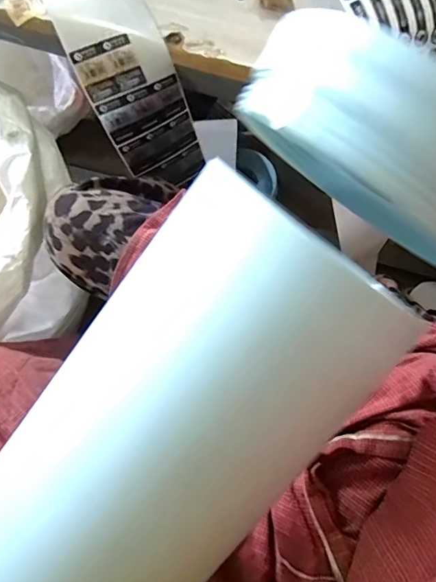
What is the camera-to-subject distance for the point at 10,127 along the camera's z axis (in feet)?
1.70

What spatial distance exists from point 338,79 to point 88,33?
0.39 m

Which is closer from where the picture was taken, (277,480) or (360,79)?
(360,79)

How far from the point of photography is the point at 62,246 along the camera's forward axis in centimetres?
46.1

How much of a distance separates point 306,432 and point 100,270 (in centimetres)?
25.8

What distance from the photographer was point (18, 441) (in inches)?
12.02

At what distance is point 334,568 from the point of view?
1.159ft

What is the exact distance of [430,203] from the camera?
0.16 meters

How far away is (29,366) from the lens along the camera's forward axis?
18.02 inches

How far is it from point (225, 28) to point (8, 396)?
0.43 meters

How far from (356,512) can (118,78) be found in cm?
48.0

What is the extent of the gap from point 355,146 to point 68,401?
0.28 m

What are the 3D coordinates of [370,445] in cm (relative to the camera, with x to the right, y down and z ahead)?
(13.3, 13.3, 37.7)

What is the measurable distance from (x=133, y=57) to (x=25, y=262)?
25.1 cm

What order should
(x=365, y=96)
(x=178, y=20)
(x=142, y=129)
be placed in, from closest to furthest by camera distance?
(x=365, y=96)
(x=178, y=20)
(x=142, y=129)

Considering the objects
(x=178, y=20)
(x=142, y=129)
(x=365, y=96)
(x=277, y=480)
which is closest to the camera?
(x=365, y=96)

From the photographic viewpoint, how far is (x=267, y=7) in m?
0.45

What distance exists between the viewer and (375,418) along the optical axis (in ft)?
1.25

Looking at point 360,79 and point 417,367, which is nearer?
point 360,79

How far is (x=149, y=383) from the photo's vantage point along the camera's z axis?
0.38 m

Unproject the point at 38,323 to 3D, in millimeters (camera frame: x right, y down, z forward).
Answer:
(-213, 37, 543)

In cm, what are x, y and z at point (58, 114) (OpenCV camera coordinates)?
(-29.6, -33.0, 80.8)

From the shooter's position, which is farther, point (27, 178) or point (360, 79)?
point (27, 178)
